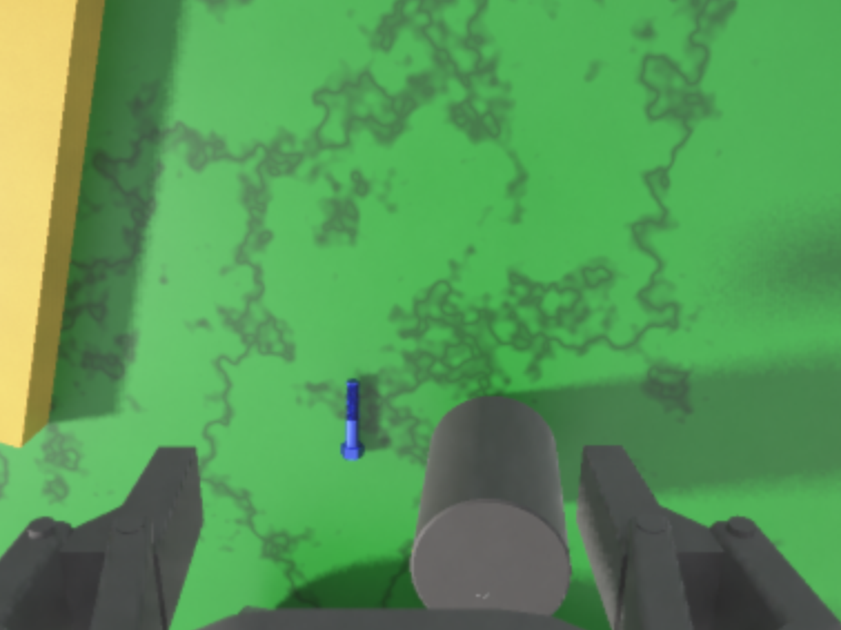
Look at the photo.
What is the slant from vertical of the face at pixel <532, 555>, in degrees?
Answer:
90°
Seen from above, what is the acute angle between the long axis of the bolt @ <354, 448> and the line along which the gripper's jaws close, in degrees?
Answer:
89°
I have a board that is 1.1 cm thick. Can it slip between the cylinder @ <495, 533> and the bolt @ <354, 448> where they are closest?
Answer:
yep
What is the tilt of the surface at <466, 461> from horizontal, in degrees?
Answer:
90°
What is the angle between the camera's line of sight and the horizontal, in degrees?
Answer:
72°
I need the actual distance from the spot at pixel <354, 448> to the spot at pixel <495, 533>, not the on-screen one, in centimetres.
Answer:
7.1 cm
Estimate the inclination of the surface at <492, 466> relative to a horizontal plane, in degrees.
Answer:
90°
